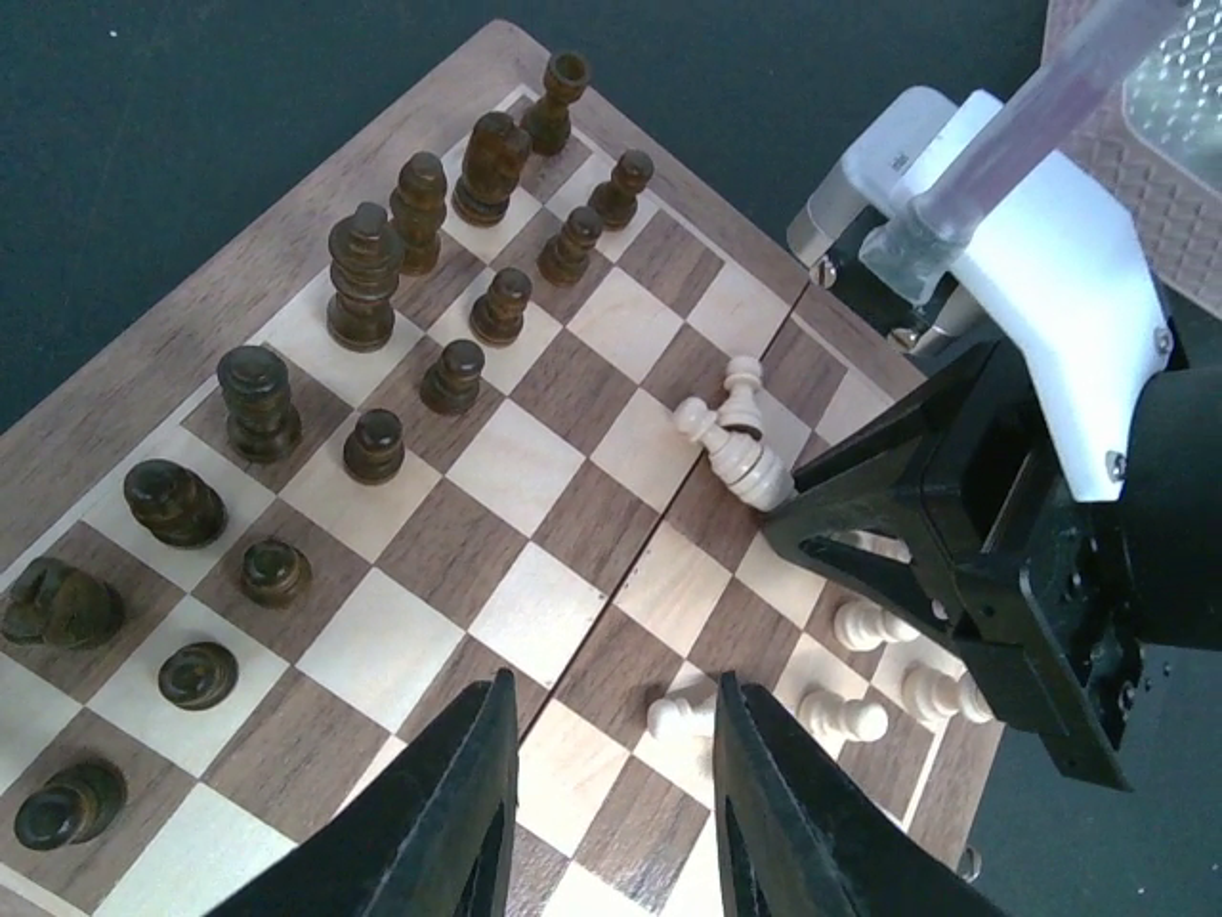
Order the dark brown round-based chessman at (79, 803) and the board at (558, 543) by distance to the camera: which is closest?
The dark brown round-based chessman
How long is it, the dark brown round-based chessman at (79, 803)?
Approximately 23 millimetres
What's the z-distance of the pale pawn at (745, 463) from the camera?
Approximately 226 millimetres
